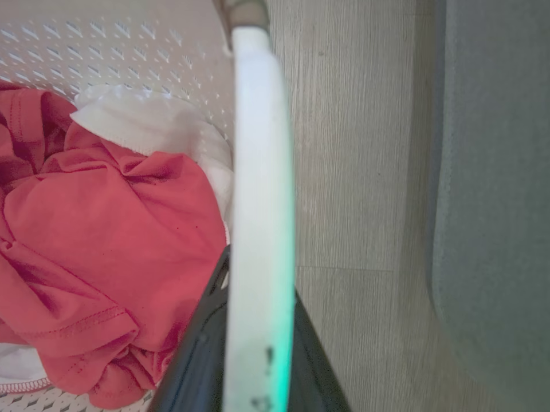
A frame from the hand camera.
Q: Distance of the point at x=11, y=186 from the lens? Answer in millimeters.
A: Maybe 163 millimeters.
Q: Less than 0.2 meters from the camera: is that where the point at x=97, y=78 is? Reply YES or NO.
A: YES
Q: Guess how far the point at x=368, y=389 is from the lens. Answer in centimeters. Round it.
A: Roughly 34 centimeters.
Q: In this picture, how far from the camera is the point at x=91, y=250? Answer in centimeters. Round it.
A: About 15 centimeters from the camera.
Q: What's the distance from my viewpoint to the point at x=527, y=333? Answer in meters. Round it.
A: 0.14 meters from the camera.
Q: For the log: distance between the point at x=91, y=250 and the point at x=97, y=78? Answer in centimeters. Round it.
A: I get 10 centimeters.
